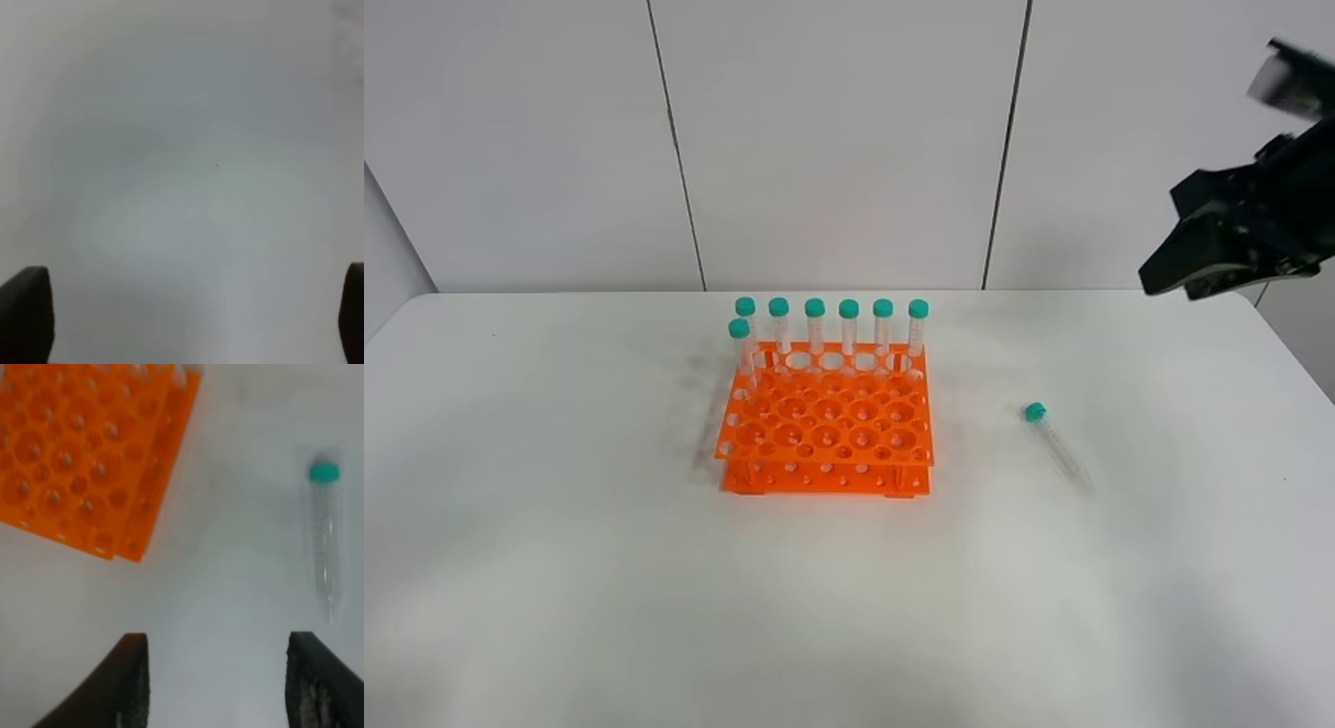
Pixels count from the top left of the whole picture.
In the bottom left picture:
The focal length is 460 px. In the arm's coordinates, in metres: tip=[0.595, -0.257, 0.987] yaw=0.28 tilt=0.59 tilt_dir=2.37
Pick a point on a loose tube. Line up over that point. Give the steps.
Loose tube: at (326, 547)
Where the gripper would land: (297, 620)
Offset right in the image: about 0.023 m
Offset up in the image: about 0.056 m
Image right, in the arm's axes = (cos(yaw), sin(yaw)) = (cos(0.28), sin(0.28)) = (0.961, 0.276)
Image up, in the arm's axes = (-sin(yaw), cos(yaw)) = (-0.276, 0.961)
Move = offset right * image right + offset up * image up = 0.023 * (0.961, 0.276) + 0.056 * (-0.276, 0.961) = (0.007, 0.060) m
Goal = tip + move = (0.595, -0.257) + (0.007, 0.060) = (0.602, -0.197) m
Distance to move = sqrt(0.007^2 + 0.060^2) = 0.060 m
Lined up already (within 0.02 m)? 0.060 >= 0.02, so no
